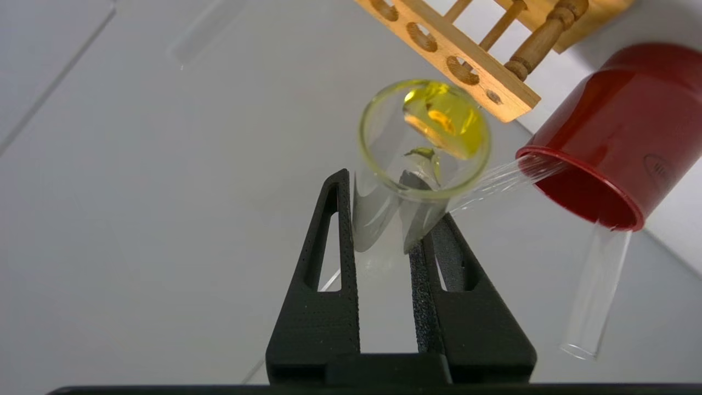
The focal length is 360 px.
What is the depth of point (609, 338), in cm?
41.1
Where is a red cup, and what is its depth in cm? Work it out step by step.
Pixel: (622, 129)
Opposite edges: (580, 84), (681, 177)
Size in pixels = √((681 - 580)² + (177 - 84)²) = 137 px
True size ≈ 7.7 cm
Distance from the camera = focal length · true size / size in pixels = 360 · 7.7 / 137 = 20.2 cm
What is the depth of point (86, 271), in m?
0.426
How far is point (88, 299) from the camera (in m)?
0.427
